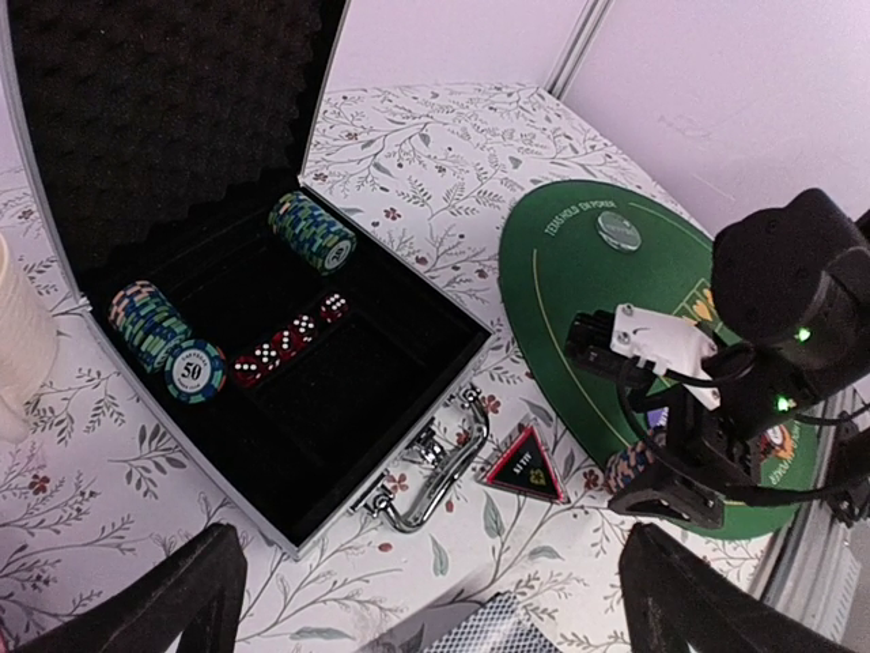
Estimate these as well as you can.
Prompt: Does hugging the left side of the frame give less or more clearance from the case at <161, 114> than hugging the right side?
Response: Less.

Prompt: Swinging the camera right or left: which one points it more away from the case at <161, 114>?
Response: Right.

